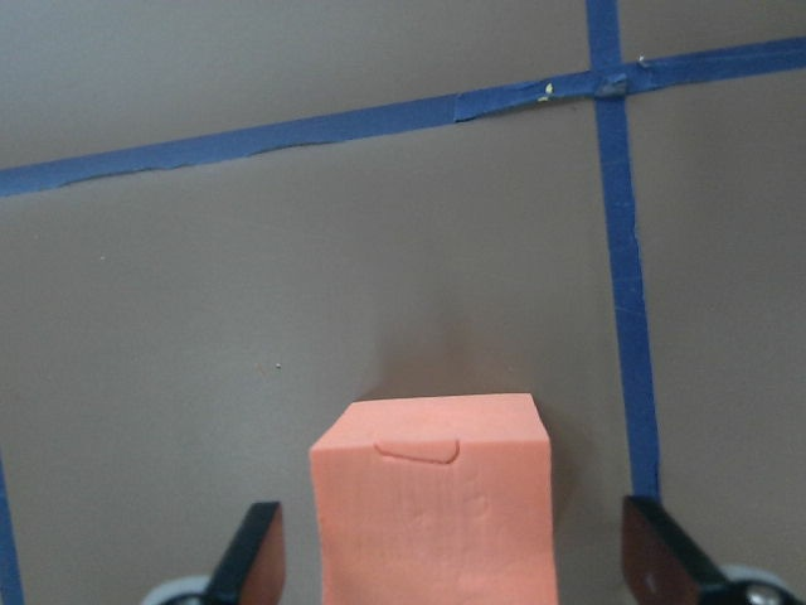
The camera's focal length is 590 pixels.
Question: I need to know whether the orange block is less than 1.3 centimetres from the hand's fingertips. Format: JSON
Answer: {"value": false}

